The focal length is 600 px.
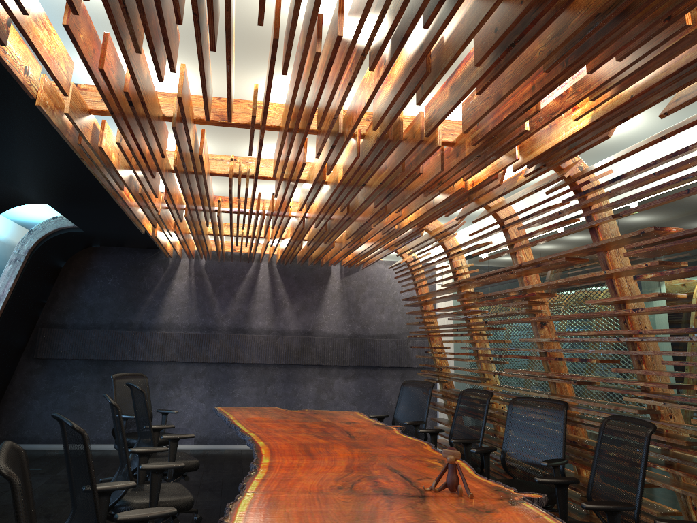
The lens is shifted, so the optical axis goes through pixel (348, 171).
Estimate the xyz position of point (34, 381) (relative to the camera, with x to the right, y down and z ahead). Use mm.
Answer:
(-4784, 3193, 9091)

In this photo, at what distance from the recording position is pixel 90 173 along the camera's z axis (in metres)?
5.39

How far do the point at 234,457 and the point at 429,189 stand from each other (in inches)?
228

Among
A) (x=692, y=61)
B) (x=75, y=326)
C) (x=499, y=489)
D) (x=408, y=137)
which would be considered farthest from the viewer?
(x=75, y=326)

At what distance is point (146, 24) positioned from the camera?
2.56m

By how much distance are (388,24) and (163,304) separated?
27.3ft

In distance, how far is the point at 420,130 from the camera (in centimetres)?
393

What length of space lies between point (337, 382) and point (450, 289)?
3.75m

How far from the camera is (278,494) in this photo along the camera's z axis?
10.7ft

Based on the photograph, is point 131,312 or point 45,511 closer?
point 45,511

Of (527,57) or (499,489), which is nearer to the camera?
(527,57)

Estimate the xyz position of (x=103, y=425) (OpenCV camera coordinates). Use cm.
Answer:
(-373, 387, 910)

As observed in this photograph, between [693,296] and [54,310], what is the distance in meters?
8.79

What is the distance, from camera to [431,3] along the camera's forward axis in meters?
2.43

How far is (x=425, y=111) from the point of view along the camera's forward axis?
3837 mm

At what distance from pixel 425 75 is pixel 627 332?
95.4 inches

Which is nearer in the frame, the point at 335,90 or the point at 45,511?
the point at 335,90

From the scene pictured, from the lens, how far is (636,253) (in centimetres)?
383

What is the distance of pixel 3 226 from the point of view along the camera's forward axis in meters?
10.2

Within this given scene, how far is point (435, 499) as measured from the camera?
327 cm

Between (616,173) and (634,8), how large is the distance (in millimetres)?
4042

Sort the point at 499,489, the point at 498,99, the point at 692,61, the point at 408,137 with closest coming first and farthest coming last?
1. the point at 692,61
2. the point at 498,99
3. the point at 499,489
4. the point at 408,137

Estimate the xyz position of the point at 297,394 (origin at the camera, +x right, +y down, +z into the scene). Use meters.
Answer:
(-0.83, 3.63, 9.73)
